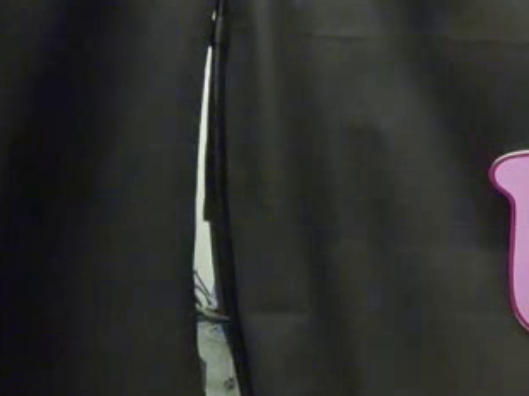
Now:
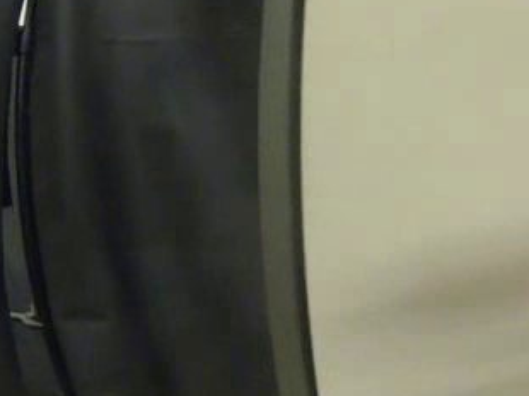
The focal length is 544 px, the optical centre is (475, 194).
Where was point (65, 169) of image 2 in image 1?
[262, 163]
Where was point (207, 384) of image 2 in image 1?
[387, 380]
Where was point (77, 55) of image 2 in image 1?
[274, 49]
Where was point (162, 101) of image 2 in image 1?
[370, 99]
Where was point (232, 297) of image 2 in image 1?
[431, 291]
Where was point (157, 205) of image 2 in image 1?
[361, 201]
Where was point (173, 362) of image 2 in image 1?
[360, 354]
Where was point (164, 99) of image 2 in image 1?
[372, 98]
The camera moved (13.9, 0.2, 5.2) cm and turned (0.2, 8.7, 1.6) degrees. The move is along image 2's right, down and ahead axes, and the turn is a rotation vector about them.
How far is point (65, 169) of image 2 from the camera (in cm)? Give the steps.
Match in image 1: (262, 163)
Lens distortion: too large to triangulate
Depth ≈ 50.4 cm
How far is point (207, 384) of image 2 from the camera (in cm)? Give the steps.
Match in image 1: (387, 380)
Lens distortion: too large to triangulate
Depth ≈ 59.5 cm
